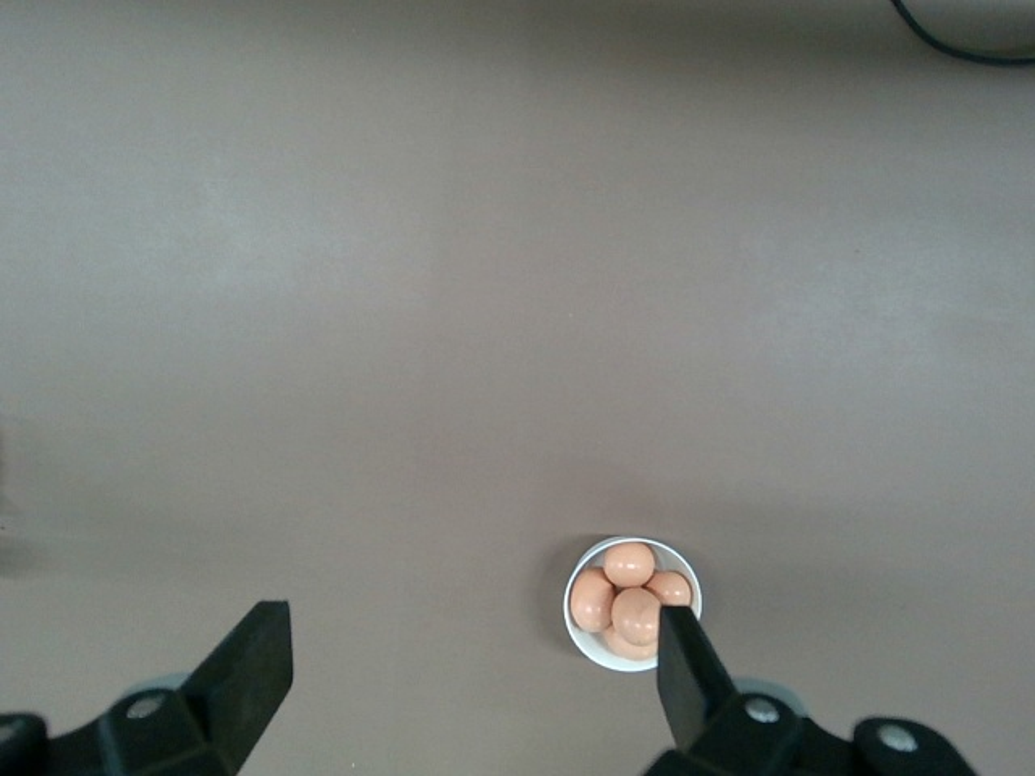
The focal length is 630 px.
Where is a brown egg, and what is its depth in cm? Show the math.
Pixel: (626, 561)
Endpoints: (606, 569), (653, 560)
Apparent size = sqrt((653 - 606)**2 + (569 - 560)**2) = 48 px
Physical size ~ 4.2 cm
Distance from the camera = focal length * physical size / apparent size = 630 * 4.2 / 48 = 55.1 cm
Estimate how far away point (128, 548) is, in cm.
56.2
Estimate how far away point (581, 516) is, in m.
0.569
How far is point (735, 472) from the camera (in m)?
0.569
